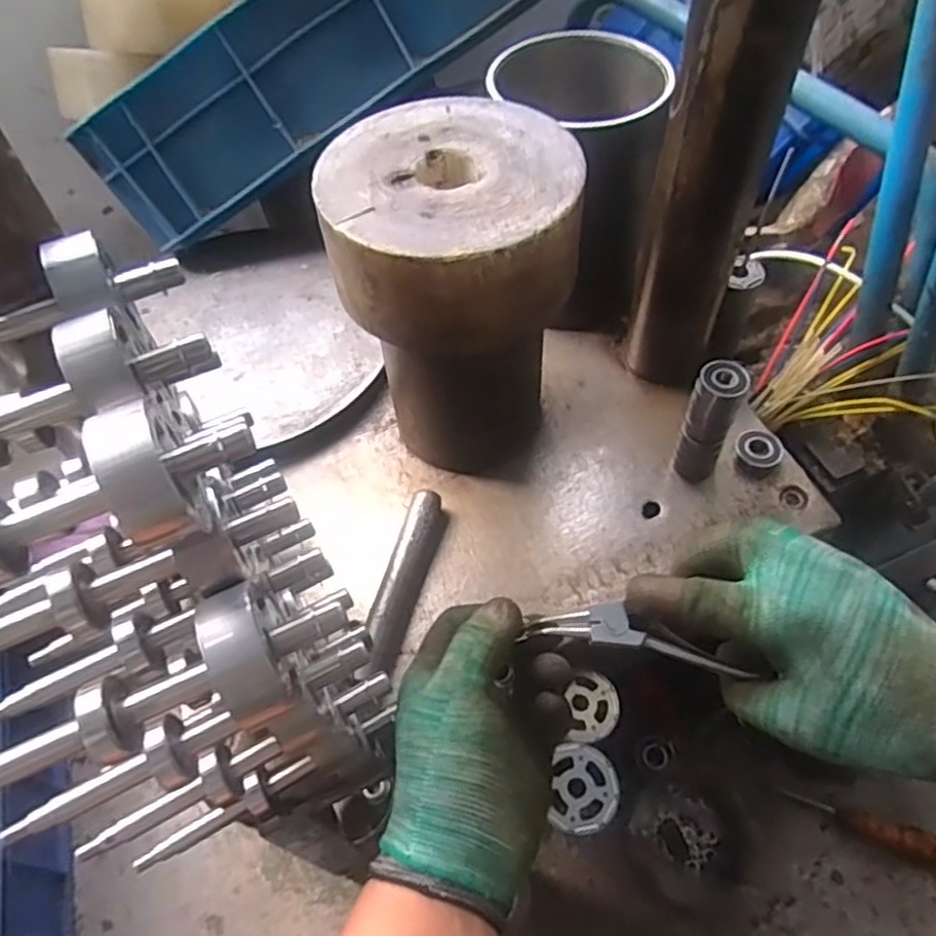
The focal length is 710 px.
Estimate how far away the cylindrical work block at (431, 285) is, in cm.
47.3
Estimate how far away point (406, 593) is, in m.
0.47
